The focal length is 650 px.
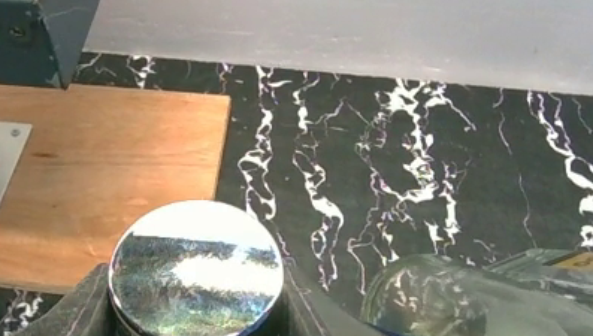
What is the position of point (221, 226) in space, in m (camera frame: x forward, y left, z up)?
(0.127, 0.015, -0.012)

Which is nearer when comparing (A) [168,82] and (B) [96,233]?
(B) [96,233]

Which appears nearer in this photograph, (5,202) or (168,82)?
(5,202)

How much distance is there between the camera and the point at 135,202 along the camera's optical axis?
1.669 ft

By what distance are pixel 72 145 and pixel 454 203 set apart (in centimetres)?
32.7

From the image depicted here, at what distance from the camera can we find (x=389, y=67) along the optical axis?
0.663 metres

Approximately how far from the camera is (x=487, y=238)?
533mm

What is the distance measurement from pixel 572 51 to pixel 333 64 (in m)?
0.219

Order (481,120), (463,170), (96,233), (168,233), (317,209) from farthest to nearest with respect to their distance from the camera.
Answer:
(481,120)
(463,170)
(317,209)
(96,233)
(168,233)

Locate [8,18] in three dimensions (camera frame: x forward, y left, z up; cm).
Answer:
(20.3, 9.4, 4.9)

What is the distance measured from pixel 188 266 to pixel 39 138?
474 mm

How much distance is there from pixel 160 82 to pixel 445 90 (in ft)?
0.907

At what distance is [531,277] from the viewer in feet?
1.371

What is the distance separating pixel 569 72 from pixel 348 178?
0.839 ft

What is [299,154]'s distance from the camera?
57.8cm

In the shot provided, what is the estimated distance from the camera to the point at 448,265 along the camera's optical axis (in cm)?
47.2

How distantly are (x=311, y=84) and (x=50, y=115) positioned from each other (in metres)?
0.251

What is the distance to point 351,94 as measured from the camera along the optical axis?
637mm

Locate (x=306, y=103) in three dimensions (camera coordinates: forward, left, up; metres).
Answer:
(0.624, -0.008, 0.060)

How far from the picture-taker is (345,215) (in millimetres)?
534

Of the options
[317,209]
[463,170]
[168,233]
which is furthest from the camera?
[463,170]

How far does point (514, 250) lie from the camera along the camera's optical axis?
0.526 m

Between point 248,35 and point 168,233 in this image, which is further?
point 248,35
